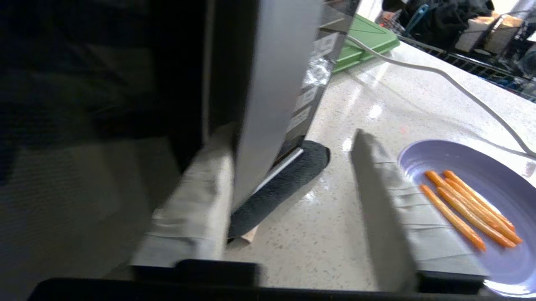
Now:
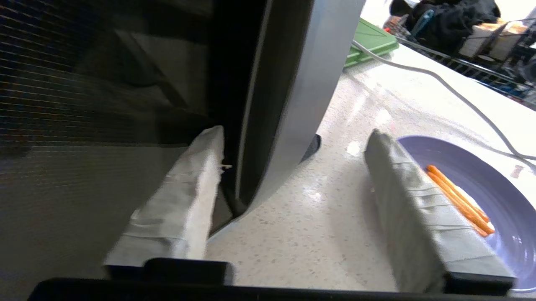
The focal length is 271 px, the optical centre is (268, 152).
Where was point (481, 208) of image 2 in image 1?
[504, 215]
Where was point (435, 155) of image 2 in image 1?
[452, 160]
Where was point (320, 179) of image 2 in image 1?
[333, 191]
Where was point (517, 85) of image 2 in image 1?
[514, 78]
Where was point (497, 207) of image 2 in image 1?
[520, 214]
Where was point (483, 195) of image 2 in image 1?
[503, 200]
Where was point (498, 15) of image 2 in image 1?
[492, 8]
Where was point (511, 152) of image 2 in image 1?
[523, 151]
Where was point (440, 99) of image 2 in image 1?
[447, 97]
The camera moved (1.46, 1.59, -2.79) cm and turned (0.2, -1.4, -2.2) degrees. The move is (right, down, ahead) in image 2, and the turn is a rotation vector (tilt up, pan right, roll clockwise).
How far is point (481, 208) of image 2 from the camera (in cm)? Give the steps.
In image 1: (504, 215)
Lens distortion: small
Without the rotation = (504, 215) rotated by (-0.2, 1.4, 2.2) degrees = (513, 227)
Shift in x = 513 - 481 = 32 px
Pixels from centre = 513 - 268 = 245 px
Depth = (focal length × move right - pixels from centre × move ahead) / shift = (271 × 1.46 - 245 × (-2.79)) / 32 = (395.66 - (-683.55)) / 32 = 1079.21 / 32 = 33.7 cm
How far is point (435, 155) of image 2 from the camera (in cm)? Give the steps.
In image 1: (452, 160)
Lens distortion: small
Without the rotation = (452, 160) rotated by (-0.2, 1.4, 2.2) degrees = (461, 168)
Shift in x = 461 - 435 = 26 px
Pixels from centre = 461 - 268 = 193 px
Depth = (focal length × move right - pixels from centre × move ahead) / shift = (271 × 1.46 - 193 × (-2.79)) / 26 = (395.66 - (-538.47)) / 26 = 934.13 / 26 = 35.9 cm
